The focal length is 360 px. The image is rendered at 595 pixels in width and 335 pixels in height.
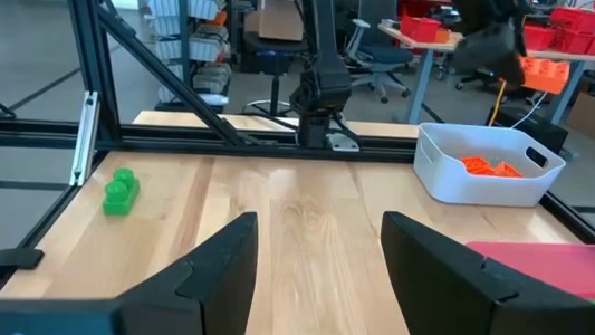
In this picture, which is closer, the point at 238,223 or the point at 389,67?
the point at 238,223

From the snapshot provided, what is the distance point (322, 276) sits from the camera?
407mm

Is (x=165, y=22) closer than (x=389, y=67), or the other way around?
(x=165, y=22)

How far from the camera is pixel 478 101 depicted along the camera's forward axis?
342.3 cm

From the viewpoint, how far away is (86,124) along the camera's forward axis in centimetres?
53.7

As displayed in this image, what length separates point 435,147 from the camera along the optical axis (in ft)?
1.794

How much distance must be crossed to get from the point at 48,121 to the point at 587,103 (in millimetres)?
3598

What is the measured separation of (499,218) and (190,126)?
0.532 m

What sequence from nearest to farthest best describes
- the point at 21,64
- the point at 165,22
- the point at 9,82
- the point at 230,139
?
1. the point at 230,139
2. the point at 165,22
3. the point at 9,82
4. the point at 21,64

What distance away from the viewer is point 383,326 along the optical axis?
358 mm

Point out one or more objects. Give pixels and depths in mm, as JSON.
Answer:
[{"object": "grey tray", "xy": [490, 162], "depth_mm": 638}]

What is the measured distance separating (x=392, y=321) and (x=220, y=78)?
273.1cm

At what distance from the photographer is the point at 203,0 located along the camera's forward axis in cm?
235.4

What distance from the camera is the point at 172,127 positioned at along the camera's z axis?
659mm

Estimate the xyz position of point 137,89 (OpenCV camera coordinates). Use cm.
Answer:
(-129.6, -62.9, 288.4)

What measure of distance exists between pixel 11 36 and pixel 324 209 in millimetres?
4792

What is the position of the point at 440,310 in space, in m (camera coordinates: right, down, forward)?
(0.029, 0.029, 0.075)

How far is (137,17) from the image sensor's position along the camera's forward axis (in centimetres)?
361.3
